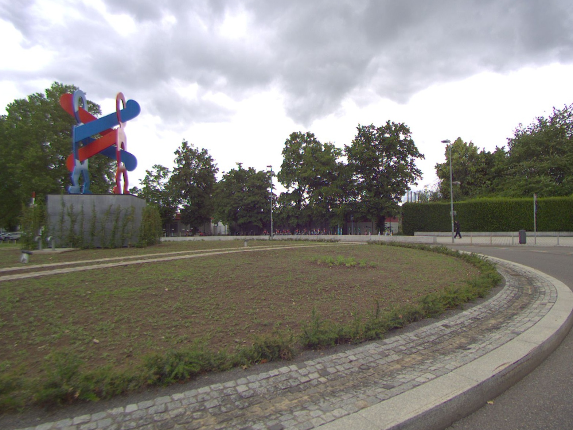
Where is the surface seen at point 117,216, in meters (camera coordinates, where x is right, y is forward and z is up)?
(-7.61, 16.74, -0.07)

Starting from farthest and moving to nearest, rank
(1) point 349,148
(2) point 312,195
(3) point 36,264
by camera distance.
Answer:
(2) point 312,195
(1) point 349,148
(3) point 36,264

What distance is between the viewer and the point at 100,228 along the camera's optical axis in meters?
16.3

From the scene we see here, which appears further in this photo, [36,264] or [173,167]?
[173,167]

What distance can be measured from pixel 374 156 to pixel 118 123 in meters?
32.1

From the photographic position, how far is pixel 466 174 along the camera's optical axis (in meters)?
51.2

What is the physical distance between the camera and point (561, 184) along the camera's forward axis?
38.0 metres

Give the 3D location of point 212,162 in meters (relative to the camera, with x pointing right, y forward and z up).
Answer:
(-13.14, 65.17, 9.06)

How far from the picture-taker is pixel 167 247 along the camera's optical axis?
1475 cm

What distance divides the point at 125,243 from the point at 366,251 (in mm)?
10589

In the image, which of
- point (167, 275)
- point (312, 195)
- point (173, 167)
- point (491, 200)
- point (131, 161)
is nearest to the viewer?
point (167, 275)

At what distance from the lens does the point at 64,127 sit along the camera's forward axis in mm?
49660

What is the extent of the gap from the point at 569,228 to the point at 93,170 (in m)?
62.7

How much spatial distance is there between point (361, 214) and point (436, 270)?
37270 mm

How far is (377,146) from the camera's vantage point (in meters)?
48.1

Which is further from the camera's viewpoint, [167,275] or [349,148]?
[349,148]

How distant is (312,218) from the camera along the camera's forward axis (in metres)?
54.0

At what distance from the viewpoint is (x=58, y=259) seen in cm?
1068

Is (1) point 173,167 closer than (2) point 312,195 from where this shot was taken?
No

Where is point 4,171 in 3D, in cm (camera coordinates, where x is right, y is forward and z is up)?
(-3788, 5061, 565)

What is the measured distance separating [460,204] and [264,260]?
3625 centimetres

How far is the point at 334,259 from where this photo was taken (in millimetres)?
11193

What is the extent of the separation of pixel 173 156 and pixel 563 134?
5752 centimetres
